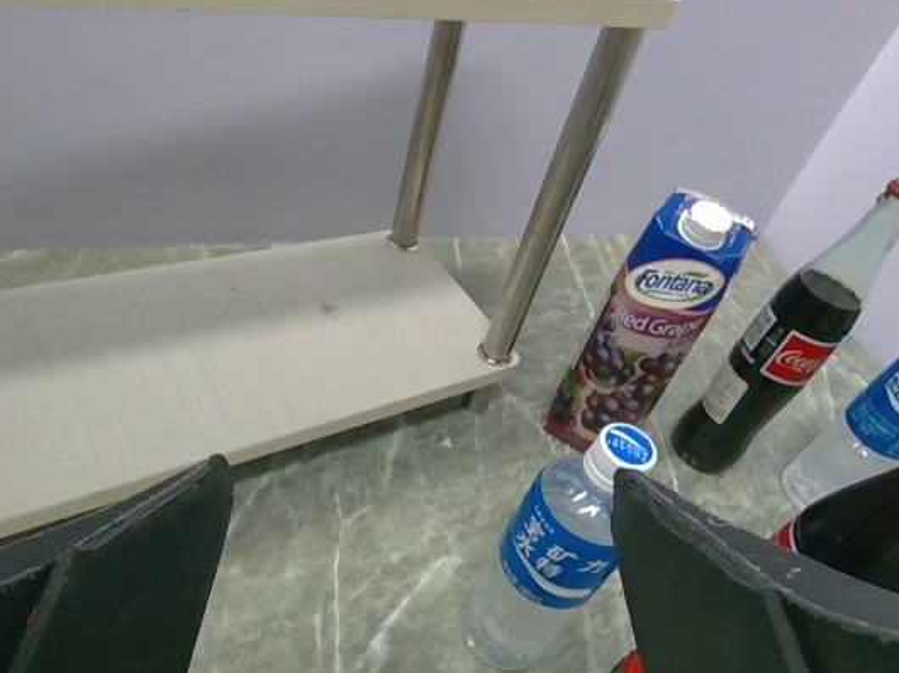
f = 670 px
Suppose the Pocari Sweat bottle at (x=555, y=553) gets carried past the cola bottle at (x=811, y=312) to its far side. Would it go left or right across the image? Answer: right
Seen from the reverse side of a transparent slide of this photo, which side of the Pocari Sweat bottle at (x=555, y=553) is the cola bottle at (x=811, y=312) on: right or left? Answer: left
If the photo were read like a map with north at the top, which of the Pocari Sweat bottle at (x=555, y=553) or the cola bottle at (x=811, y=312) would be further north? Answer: the cola bottle
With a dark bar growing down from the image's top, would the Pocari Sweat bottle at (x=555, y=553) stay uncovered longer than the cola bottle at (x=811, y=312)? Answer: yes
